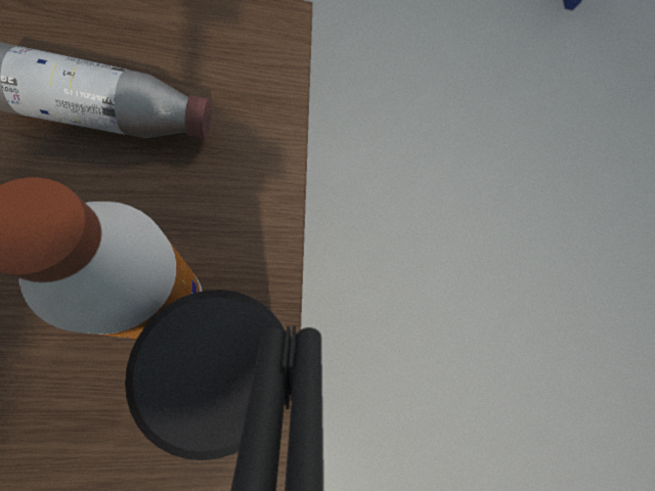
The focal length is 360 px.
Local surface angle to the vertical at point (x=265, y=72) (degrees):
90
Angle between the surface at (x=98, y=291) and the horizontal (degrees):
65
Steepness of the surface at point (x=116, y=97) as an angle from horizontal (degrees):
29
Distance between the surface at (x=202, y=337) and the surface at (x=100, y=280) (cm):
4.3
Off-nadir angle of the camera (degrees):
20
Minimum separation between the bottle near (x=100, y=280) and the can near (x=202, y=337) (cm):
0.5
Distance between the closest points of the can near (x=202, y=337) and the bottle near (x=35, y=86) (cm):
13.6
